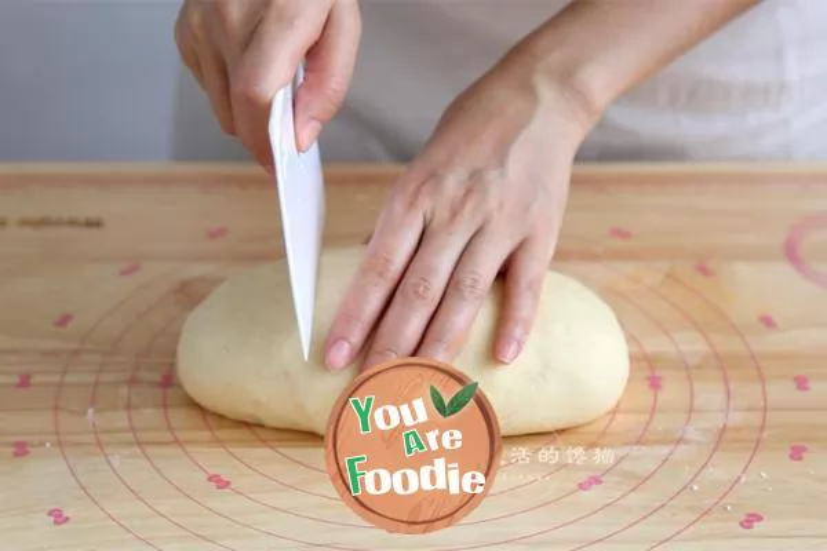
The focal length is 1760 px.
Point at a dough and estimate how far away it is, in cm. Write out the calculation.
Position in the image: (306, 393)
Edges: (178, 347), (625, 364)
Size in pixels = √((625 - 178)² + (364 - 347)²) = 447 px
Physical size ≈ 21.5 cm
Depth = focal length × physical size / size in pixels = 1760 × 21.5 / 447 = 84.7 cm
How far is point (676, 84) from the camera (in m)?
1.02
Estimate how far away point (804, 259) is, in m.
0.97
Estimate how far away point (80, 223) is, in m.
1.01
